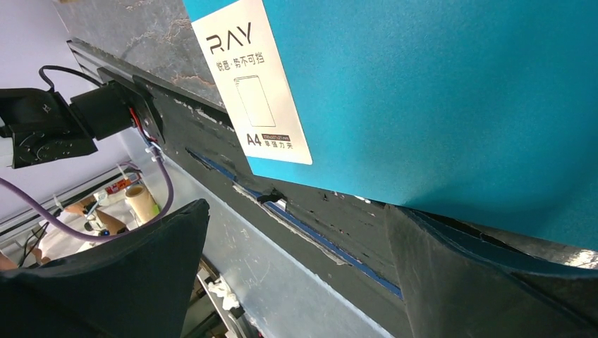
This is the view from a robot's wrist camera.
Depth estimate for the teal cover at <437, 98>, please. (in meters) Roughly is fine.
Its depth is about 0.10 meters.
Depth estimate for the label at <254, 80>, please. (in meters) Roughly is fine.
Its depth is about 0.15 meters.
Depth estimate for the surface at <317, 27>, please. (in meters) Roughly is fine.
Its depth is about 0.11 meters.
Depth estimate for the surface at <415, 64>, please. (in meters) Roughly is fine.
Its depth is about 0.10 meters.
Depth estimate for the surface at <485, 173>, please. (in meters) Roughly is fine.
Its depth is about 0.10 meters.
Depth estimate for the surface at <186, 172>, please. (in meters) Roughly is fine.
Its depth is about 0.40 meters.
